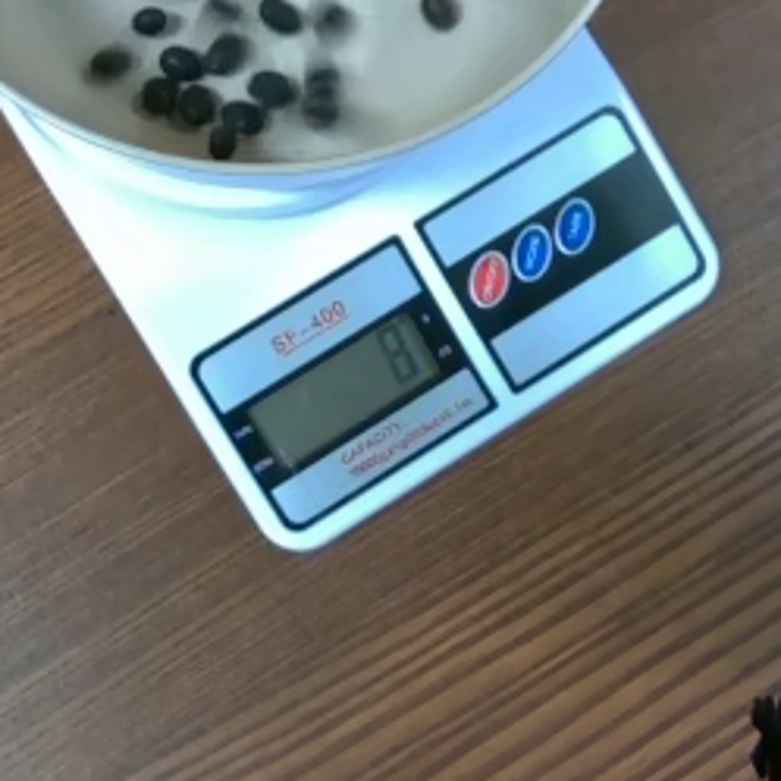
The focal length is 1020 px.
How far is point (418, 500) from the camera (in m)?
0.30
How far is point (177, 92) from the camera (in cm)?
25.9
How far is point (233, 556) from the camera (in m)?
0.29
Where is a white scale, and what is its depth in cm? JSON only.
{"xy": [365, 324], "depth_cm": 27.9}
